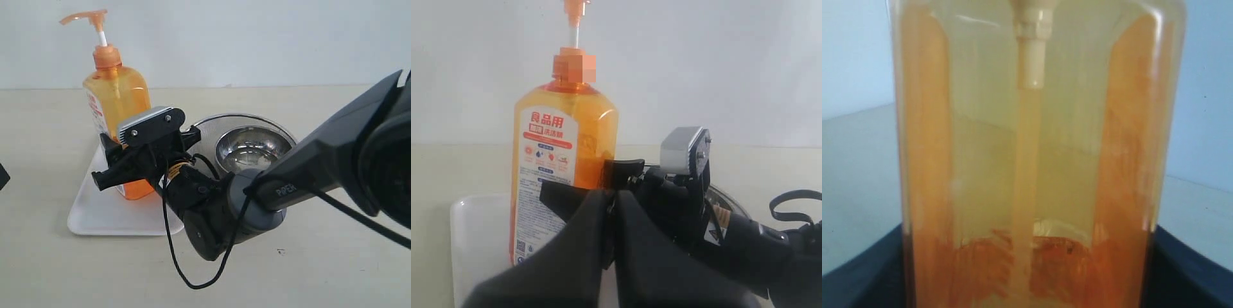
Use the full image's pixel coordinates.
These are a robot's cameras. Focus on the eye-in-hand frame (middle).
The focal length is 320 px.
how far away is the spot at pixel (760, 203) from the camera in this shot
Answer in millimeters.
659mm
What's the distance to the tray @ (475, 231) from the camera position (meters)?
0.421m
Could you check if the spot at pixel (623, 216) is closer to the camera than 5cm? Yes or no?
No
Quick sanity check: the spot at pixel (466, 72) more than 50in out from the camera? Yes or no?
No
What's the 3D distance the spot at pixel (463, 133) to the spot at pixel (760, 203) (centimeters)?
60.9cm
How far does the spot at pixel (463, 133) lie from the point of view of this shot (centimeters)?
61.5cm
